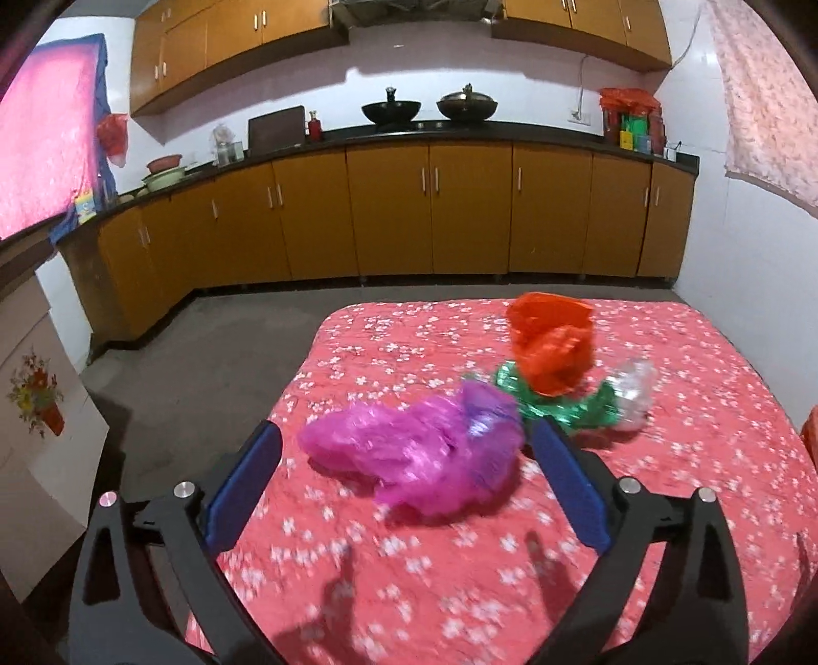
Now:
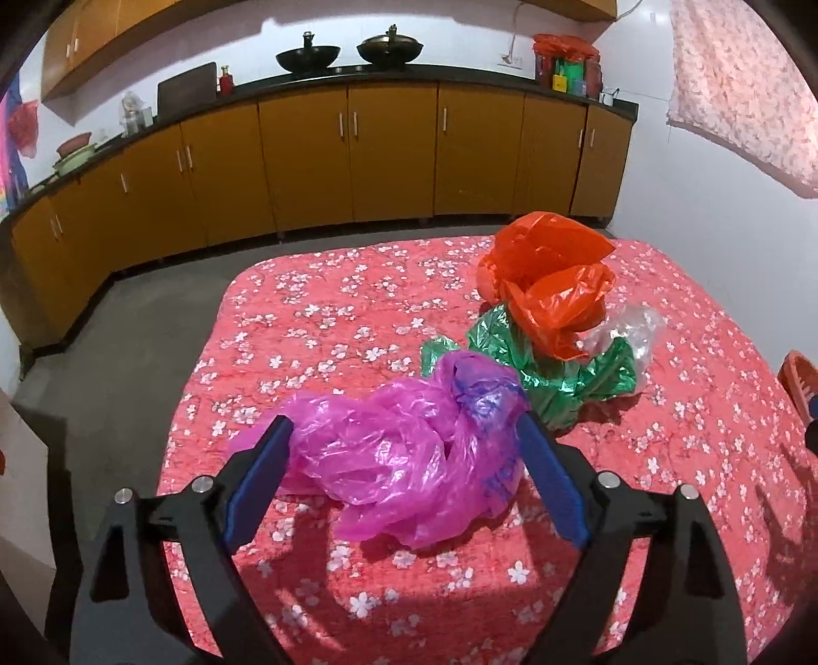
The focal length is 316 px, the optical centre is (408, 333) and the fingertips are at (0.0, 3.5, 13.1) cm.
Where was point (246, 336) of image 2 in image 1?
[339, 360]
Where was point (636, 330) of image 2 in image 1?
[631, 377]
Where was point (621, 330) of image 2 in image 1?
[615, 376]
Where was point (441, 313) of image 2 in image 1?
[490, 359]
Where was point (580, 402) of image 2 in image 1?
[575, 431]
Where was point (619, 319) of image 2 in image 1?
[617, 368]
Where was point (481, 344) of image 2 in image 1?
[503, 382]
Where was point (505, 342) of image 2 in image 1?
[517, 382]
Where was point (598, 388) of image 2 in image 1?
[588, 420]
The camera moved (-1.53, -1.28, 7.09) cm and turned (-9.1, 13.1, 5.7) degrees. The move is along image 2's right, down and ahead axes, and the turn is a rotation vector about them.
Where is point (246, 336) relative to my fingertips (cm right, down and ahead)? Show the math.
Same point in image 1: (339, 360)
Lens distortion: small
With the camera's turn undone = (339, 360) rotated by (9.1, -13.1, -5.7) degrees = (259, 321)
Disparity in y = 321 - 336 = -15 px
Pixels from centre = 321 - 333 = -12 px
Depth = (focal length * move down - pixels from centre * move ahead) / disparity = (316 * (-1.28) - (-12) * 7.09) / (-15) = (-404.48 - (-85.08)) / (-15) = -319.4 / (-15) = 21.3 cm
Right of the camera: about -12.0 cm
Down from the camera: about 0.2 cm
From the fingertips = (right, down, depth) - fingertips = (-12.0, 0.2, 21.3) - (0.0, 3.5, 13.1) = (-12.0, -3.3, 8.2) cm
Between the fingers? no
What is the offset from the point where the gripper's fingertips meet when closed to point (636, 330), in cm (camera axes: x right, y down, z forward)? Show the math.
Same point in image 1: (631, 377)
Lens distortion: large, but it has little effect on this depth
With the camera's turn undone = (631, 377) rotated by (9.1, -13.1, -5.7) degrees = (536, 308)
Disparity in x = 536 - 636 = -100 px
Pixels from centre = 536 - 408 = 128 px
Depth = (focal length * move right - pixels from centre * move ahead) / disparity = (316 * (-1.53) - 128 * 7.09) / (-100) = (-483.48 - 907.52) / (-100) = -1391 / (-100) = 13.9 cm
Right of the camera: about 12.4 cm
Down from the camera: about -0.1 cm
From the fingertips = (right, down, depth) - fingertips = (12.4, -0.1, 13.9) - (0.0, 3.5, 13.1) = (12.4, -3.6, 0.8) cm
Between the fingers? no
